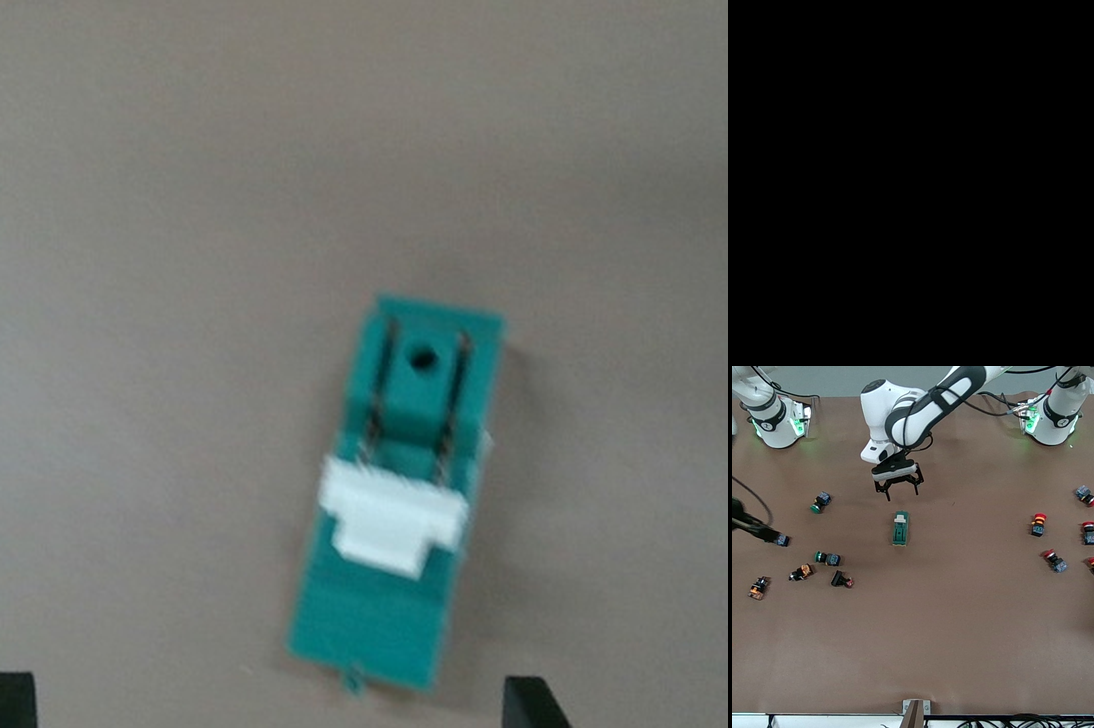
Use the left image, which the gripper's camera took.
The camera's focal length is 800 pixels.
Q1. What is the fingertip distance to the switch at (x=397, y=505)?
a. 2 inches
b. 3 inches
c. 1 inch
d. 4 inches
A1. b

